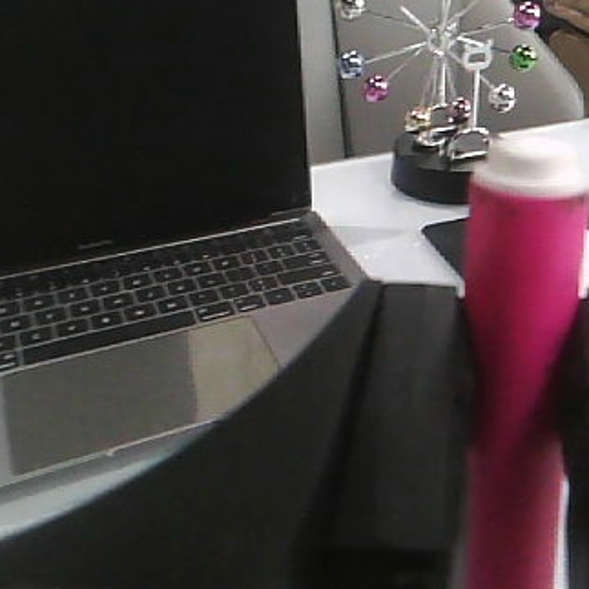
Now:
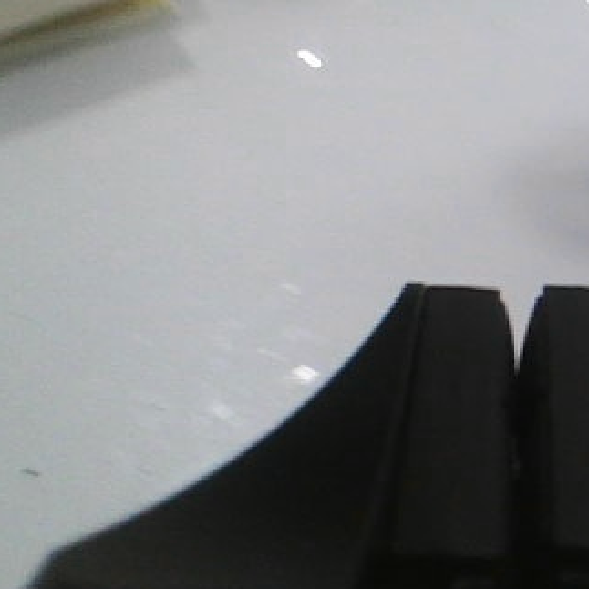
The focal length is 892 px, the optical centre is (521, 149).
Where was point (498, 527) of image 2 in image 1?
on the gripper
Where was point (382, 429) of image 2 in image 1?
on the gripper
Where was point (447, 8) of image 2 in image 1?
out of view
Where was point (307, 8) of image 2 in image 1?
out of view
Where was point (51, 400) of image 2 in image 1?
out of view
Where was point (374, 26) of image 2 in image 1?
out of view
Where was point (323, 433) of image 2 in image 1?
on the gripper
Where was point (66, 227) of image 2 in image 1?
out of view
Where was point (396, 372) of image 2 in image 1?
on the gripper
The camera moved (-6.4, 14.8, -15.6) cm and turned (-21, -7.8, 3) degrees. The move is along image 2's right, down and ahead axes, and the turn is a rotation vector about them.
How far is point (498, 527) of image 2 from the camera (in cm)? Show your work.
Match in image 1: it moves with the camera, so can't triangulate
Estimated depth ≈ 7.3 cm
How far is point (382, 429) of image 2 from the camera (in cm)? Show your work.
Match in image 1: it moves with the camera, so can't triangulate
Estimated depth ≈ 8.2 cm
